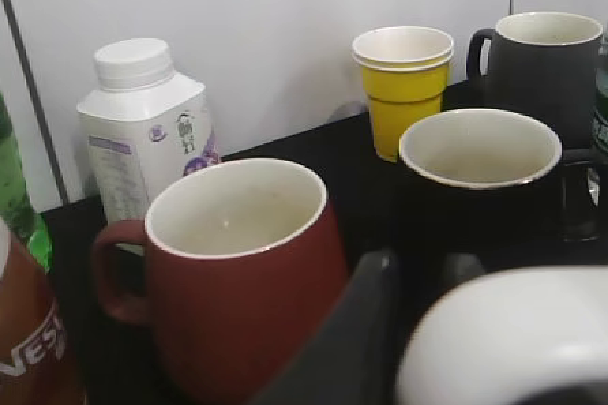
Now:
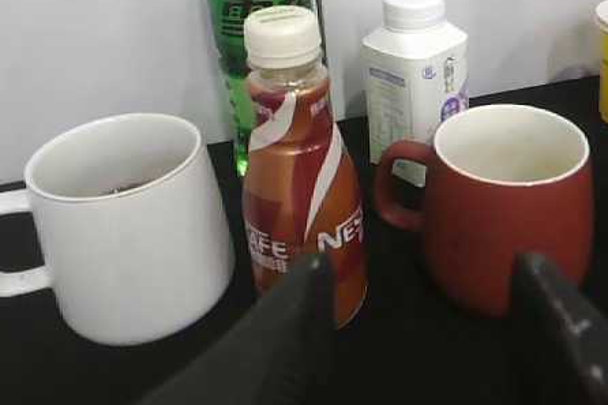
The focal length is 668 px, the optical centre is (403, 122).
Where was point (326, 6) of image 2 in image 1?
[37, 70]
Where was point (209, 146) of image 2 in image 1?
out of view
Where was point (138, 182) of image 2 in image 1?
out of view
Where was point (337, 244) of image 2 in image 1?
[18, 371]
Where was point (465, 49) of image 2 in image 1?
[204, 102]
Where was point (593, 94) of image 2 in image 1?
[368, 130]
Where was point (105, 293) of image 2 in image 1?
out of view
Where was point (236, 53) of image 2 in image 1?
out of view
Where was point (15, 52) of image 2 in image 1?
out of view
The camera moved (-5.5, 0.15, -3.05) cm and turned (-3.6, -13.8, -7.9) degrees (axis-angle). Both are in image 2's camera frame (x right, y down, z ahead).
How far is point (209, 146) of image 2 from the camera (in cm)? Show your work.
Same point in image 1: out of view, so can't triangulate
Estimated depth: about 48.6 cm
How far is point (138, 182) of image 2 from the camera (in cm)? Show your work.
Same point in image 1: out of view, so can't triangulate
Estimated depth: about 35.4 cm
